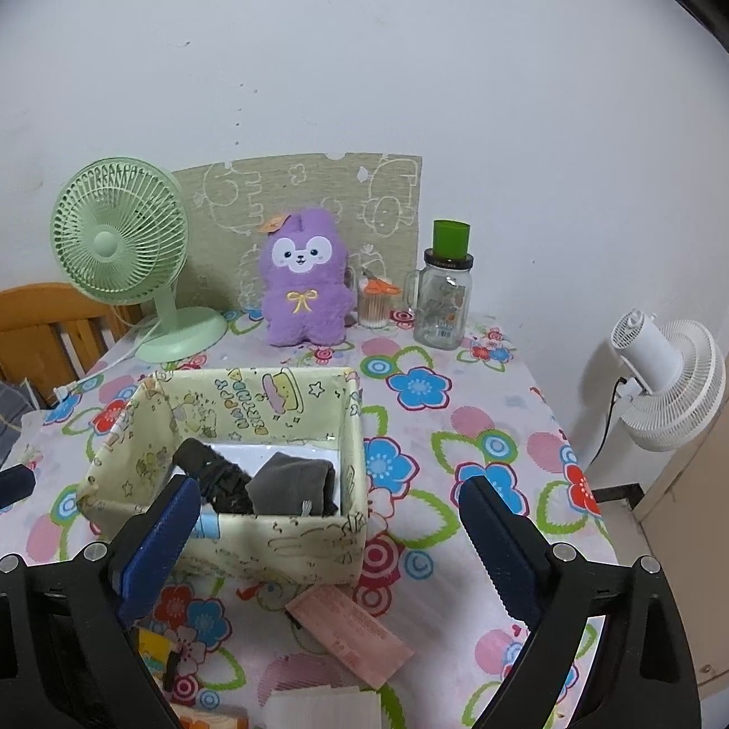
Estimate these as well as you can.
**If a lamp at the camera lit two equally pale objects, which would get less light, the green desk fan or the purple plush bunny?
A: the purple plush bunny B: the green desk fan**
A: the purple plush bunny

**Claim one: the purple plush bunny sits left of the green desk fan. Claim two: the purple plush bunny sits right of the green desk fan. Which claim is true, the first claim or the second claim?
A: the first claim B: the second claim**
B: the second claim

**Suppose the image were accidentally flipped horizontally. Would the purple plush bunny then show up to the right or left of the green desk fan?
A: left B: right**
A: left

